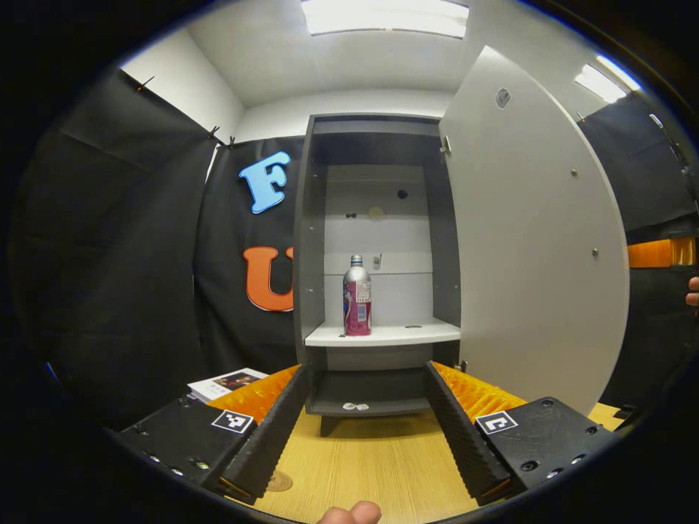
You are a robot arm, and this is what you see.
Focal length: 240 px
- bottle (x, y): (357, 296)
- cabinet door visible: True
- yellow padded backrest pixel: Not in view
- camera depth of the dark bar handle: No dark bar handle in view
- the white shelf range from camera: 47 cm
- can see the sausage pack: False
